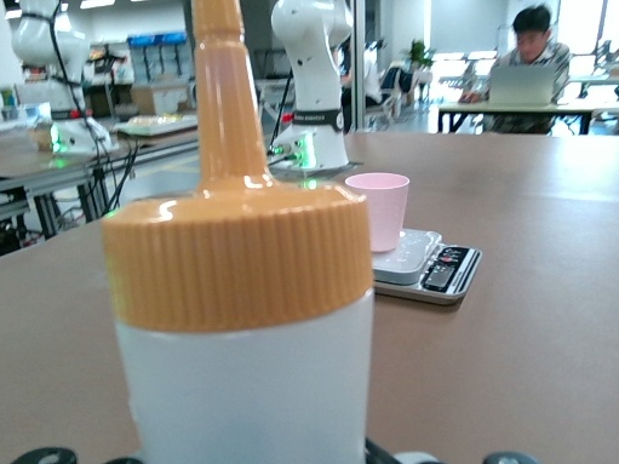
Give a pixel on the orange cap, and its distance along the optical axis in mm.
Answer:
[238,246], 74 mm

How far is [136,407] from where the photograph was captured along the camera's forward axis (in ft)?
0.305

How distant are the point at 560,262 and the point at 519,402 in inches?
12.04

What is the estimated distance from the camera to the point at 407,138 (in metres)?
1.578

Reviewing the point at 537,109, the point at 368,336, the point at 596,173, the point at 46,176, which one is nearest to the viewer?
the point at 368,336

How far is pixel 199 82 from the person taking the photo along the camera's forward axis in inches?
3.71

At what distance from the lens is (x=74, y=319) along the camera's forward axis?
53.1 cm

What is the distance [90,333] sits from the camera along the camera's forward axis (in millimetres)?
497

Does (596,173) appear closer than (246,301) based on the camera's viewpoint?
No

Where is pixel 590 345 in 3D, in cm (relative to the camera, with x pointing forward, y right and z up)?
(42.4, 26.4, -10.7)

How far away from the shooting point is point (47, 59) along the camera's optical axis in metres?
1.527

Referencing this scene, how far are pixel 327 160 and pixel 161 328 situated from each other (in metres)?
1.090

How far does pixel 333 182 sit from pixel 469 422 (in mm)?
765

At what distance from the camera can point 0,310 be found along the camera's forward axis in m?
0.561

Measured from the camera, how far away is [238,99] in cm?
9.3

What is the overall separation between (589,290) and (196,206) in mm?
568

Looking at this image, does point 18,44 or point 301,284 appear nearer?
point 301,284

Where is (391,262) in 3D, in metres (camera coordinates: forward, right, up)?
(0.540, 0.096, -0.035)
